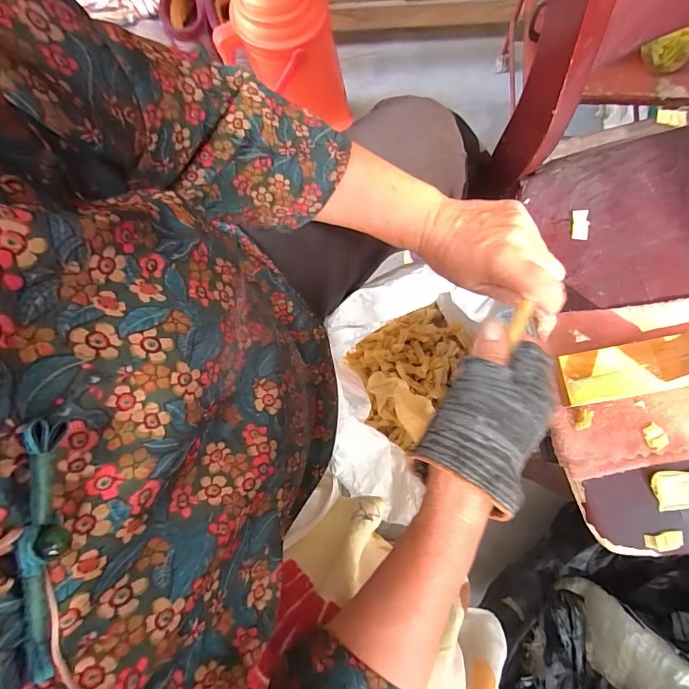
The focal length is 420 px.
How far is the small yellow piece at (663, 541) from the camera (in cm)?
36.0
